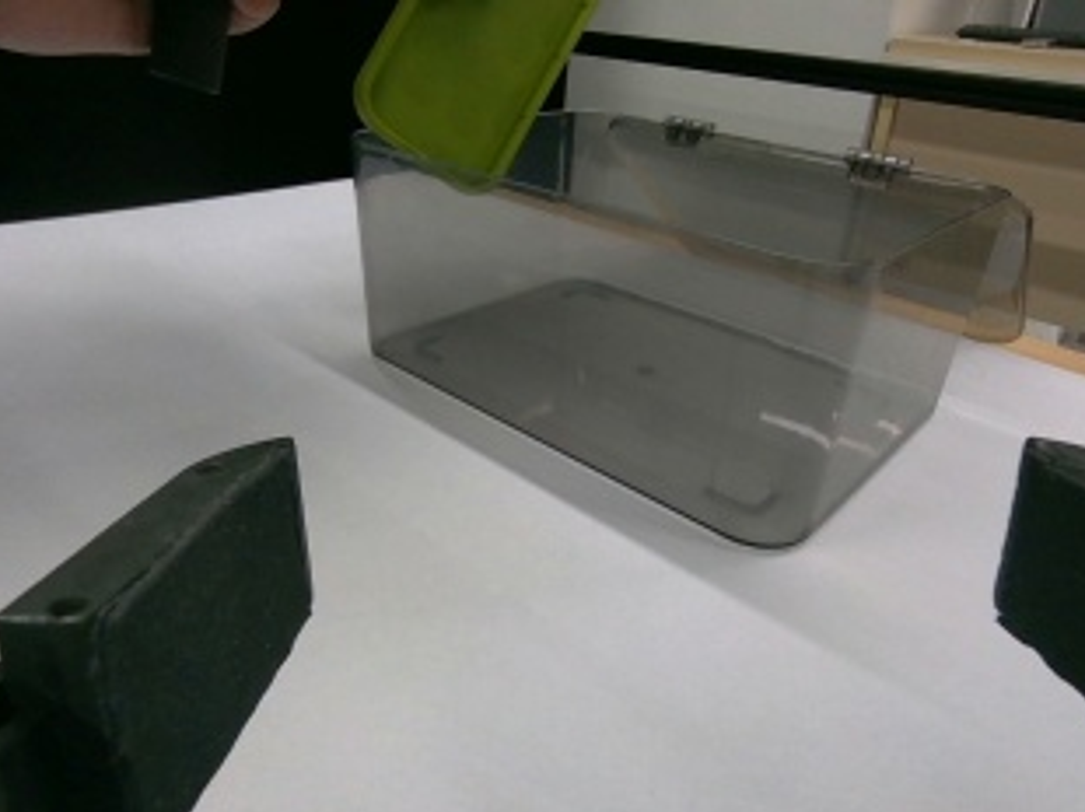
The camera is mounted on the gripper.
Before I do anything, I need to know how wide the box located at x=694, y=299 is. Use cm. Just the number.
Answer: 24.5
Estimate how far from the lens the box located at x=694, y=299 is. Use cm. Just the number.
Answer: 22.9
